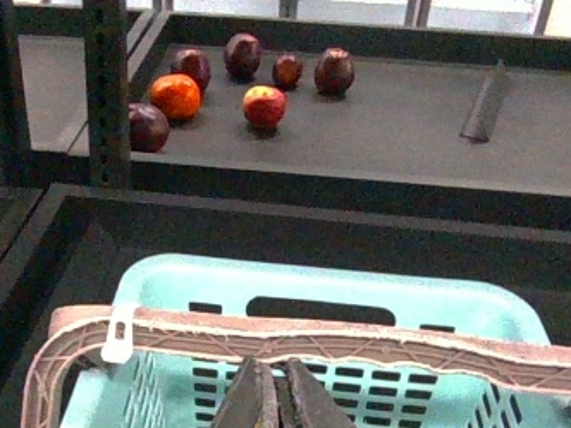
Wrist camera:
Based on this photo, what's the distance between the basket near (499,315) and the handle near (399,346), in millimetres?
approx. 242 mm
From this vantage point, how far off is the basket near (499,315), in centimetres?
approx. 49.0 cm
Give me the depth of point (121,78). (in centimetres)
approx. 76.0 cm
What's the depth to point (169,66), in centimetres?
approx. 143.8 cm
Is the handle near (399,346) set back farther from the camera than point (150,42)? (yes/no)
no
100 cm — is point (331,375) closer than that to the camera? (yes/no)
yes
